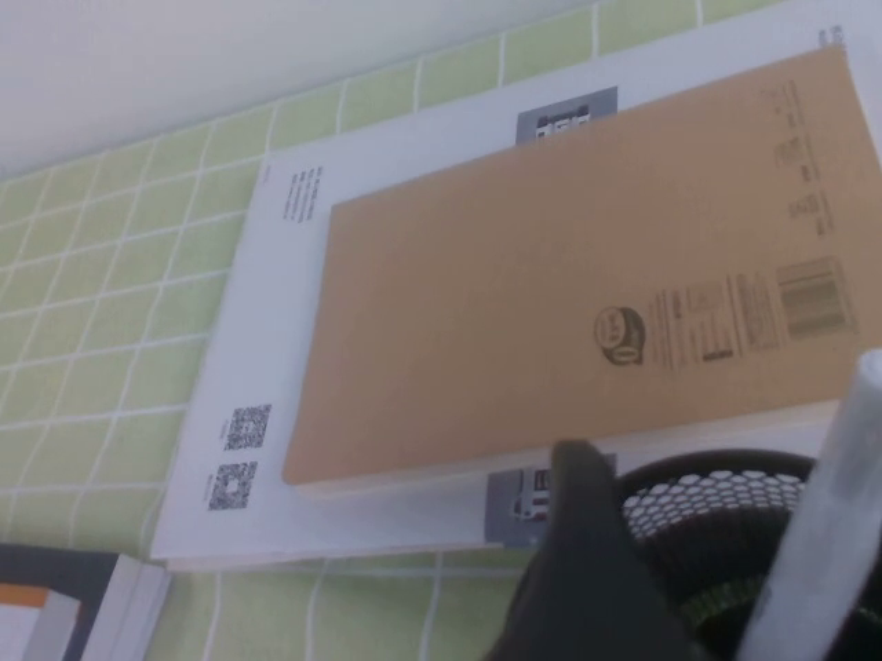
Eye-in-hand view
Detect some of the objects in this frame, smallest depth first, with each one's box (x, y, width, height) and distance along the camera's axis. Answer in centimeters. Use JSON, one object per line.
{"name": "white plastic tube", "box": [736, 350, 146, 311], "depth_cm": 14.5}
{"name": "black mesh pen holder", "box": [620, 450, 262, 211], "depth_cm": 18.1}
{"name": "brown notepad", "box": [284, 48, 598, 441], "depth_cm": 27.7}
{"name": "black book", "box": [0, 544, 142, 117], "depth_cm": 33.9}

